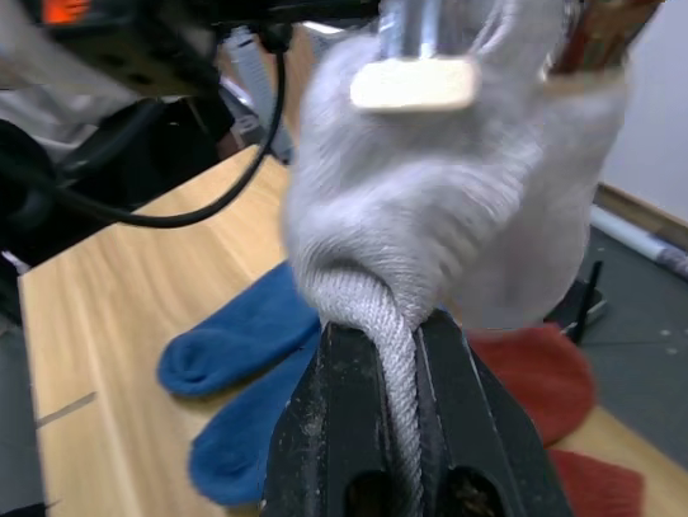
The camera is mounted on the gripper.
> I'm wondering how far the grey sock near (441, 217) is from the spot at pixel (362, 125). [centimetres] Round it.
2
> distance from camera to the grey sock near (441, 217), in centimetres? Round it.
8
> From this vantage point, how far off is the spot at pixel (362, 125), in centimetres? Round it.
9
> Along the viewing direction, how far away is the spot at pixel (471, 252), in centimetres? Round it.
9
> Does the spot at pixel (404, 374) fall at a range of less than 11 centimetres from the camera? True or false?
true
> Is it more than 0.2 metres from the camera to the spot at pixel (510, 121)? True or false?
false
